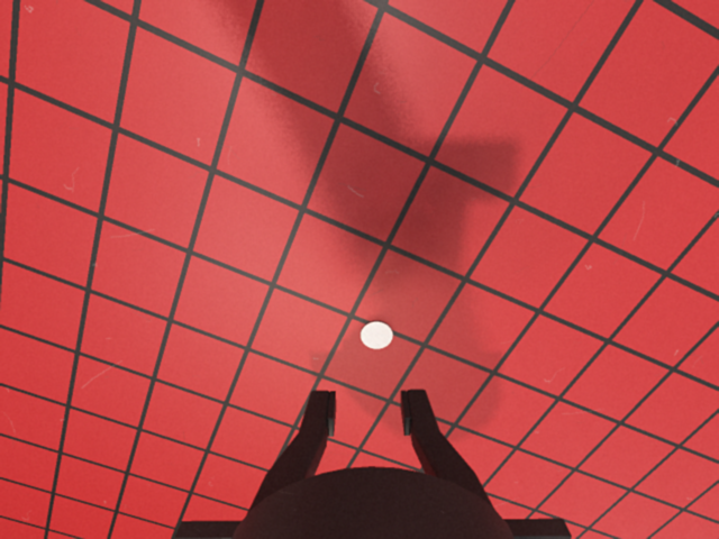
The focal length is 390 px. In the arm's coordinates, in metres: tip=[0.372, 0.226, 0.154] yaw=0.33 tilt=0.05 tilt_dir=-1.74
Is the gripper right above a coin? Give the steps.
Coin: pixel (376, 334)
Going straight down, the gripper lands at: (368, 324)
Error right in the image: about 0.004 m
Error up in the image: about -0.006 m
Image right, in the arm's axes = (cos(yaw), sin(yaw)) = (cos(0.33), sin(0.33)) = (0.946, 0.324)
Image up, in the arm's axes = (-sin(yaw), cos(yaw)) = (-0.324, 0.946)
Move = error right * image right + error up * image up = 0.004 * (0.946, 0.324) + (-0.006) * (-0.324, 0.946) = (0.006, -0.004) m
New position = tip + move = (0.372, 0.226) + (0.006, -0.004) = (0.378, 0.222) m
Length of the move = sqrt(0.006^2 + (-0.004)^2) = 0.007 m
Lined up (within 0.02 m)? 0.007 < 0.02, so yes
